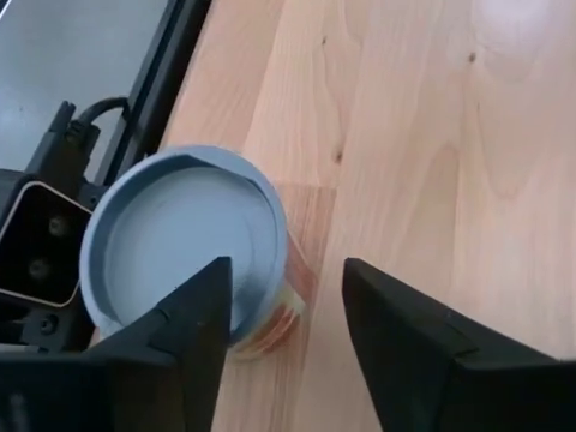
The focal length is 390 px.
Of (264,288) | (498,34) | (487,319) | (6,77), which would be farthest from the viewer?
(6,77)

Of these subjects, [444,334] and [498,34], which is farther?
[498,34]

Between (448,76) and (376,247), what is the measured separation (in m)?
0.088

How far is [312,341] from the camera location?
149 mm

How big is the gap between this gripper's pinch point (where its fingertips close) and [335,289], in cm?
5.0

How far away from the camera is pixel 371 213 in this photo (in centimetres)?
16.4

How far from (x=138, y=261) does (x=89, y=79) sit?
1745 millimetres

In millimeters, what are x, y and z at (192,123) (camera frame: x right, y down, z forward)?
(-50, -49, 199)

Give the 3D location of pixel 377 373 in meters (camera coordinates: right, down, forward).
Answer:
(0.019, 0.034, 0.086)

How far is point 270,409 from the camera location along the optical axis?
0.143m

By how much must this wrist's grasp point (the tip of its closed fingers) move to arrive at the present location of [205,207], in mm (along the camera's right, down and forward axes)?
(-26, -21, 11)

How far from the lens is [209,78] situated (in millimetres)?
209

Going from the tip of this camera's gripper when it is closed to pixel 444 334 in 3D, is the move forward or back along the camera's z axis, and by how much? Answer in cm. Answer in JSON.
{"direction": "back", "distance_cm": 4.2}

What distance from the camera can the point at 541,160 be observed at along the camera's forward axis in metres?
0.161

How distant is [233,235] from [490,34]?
15.8 centimetres

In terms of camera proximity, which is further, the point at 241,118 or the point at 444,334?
the point at 241,118

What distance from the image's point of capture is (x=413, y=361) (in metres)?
0.072

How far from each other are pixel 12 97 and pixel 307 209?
200.0 centimetres

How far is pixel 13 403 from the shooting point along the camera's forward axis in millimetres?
31

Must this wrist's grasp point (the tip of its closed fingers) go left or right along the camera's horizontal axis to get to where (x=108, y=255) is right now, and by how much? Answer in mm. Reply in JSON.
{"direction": "left", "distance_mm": 56}

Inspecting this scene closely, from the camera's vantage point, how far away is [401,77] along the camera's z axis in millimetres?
186

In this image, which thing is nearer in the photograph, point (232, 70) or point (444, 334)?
point (444, 334)

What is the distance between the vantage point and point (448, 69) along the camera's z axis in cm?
18.4

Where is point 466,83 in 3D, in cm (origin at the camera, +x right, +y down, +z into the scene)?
(7.8, -5.9, 17.9)

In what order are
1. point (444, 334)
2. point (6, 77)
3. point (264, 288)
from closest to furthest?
point (444, 334)
point (264, 288)
point (6, 77)

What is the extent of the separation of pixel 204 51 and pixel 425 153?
134 millimetres
